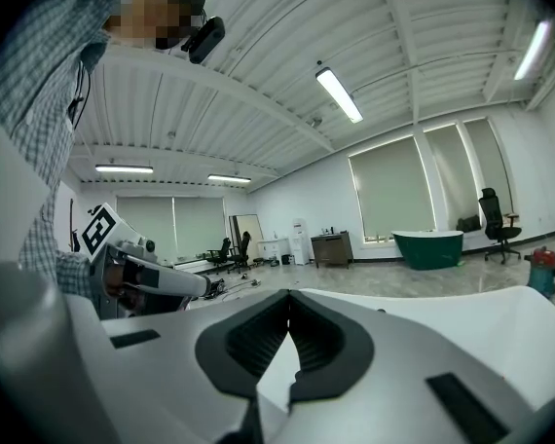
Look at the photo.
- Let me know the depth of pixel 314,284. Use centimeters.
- around 257 cm
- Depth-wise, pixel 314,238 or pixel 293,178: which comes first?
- pixel 314,238
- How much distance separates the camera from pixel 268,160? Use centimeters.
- around 382 cm
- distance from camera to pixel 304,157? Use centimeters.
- around 383 cm
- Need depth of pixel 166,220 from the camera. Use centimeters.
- around 419 cm
